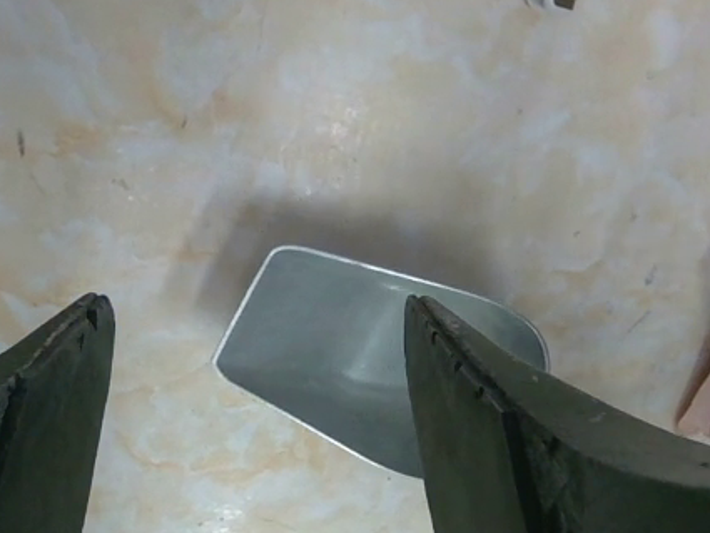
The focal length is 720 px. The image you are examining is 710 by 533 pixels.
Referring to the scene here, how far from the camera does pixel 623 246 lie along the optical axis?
35.3cm

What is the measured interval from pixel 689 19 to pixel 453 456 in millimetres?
270

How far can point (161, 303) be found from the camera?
272mm

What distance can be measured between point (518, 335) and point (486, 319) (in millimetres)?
15

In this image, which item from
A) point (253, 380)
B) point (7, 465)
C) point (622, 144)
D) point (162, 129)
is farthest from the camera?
point (622, 144)

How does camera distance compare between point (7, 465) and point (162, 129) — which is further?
point (162, 129)

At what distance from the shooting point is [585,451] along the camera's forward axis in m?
0.08

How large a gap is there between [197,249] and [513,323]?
14.1 cm

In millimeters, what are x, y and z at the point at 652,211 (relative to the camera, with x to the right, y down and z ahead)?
(135, -26, 351)

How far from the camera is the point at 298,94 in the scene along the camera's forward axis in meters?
0.26

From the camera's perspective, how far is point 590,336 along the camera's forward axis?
1.205ft

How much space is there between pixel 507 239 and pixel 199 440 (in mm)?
157

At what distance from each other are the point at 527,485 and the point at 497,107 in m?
0.23

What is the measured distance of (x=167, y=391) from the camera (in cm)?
28.8

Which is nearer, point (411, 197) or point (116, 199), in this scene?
point (116, 199)

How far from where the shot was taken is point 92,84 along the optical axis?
0.23m

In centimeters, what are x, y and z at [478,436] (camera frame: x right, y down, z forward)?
(1.7, 2.3, 10.4)

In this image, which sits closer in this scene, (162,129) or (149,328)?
(162,129)

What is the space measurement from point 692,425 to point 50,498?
38.7cm

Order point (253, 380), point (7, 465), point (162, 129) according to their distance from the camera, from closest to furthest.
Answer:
point (7, 465)
point (162, 129)
point (253, 380)

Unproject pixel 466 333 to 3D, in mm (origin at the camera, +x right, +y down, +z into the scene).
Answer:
(18, 11, 127)

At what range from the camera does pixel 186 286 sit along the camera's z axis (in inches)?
10.76

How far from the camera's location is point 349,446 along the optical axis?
11.58 inches
